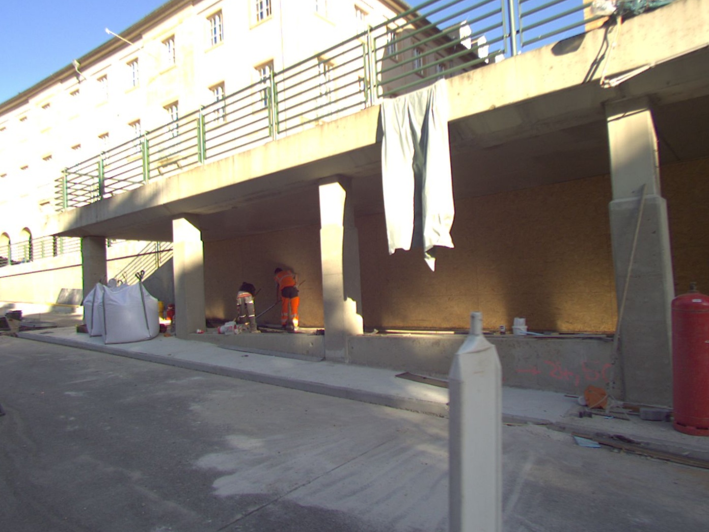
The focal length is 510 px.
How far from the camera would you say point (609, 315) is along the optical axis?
910 cm

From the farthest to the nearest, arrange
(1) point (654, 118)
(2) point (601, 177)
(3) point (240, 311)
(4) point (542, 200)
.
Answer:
(3) point (240, 311)
(4) point (542, 200)
(2) point (601, 177)
(1) point (654, 118)

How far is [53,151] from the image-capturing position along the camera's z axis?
1348 inches

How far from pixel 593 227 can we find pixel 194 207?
291 inches

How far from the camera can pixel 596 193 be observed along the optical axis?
9257 millimetres

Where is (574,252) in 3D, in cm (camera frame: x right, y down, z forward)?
(403, -24, 948)

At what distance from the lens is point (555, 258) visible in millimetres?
9660

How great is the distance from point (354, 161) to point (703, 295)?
4470 mm

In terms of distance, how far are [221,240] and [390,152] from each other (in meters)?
10.1

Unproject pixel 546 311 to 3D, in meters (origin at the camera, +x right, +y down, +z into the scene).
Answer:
(3.62, 0.83, 9.78)

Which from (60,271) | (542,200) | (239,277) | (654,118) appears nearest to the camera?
(654,118)

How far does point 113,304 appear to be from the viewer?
32.8 feet

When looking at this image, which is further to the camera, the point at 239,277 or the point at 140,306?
the point at 239,277

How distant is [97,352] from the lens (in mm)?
9996

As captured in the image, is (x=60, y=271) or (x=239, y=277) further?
(x=60, y=271)

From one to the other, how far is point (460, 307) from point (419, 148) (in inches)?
206

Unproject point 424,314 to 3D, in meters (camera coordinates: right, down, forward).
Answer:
(1.56, 1.05, 11.41)

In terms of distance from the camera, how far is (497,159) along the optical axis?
784 centimetres

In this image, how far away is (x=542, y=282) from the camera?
387 inches

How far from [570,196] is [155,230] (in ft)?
31.1

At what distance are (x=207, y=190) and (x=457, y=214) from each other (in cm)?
492

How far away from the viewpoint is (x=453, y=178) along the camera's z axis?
6015 millimetres

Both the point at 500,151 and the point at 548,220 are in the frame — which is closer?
the point at 500,151
